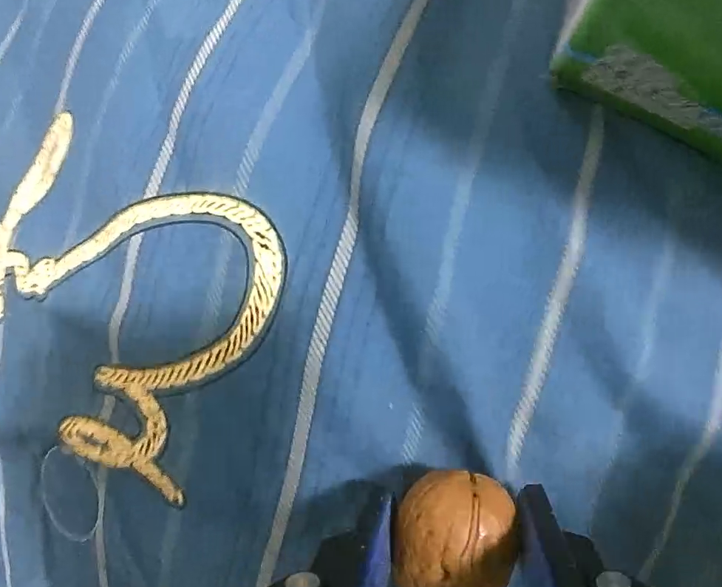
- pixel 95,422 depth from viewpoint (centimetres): 12.0
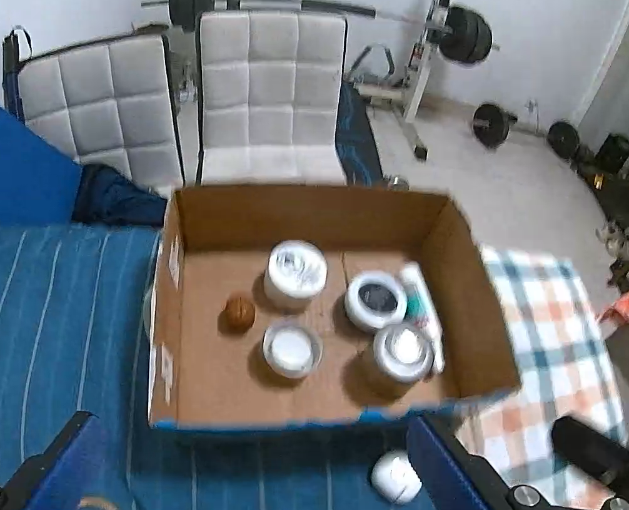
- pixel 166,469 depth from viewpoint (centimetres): 30.7
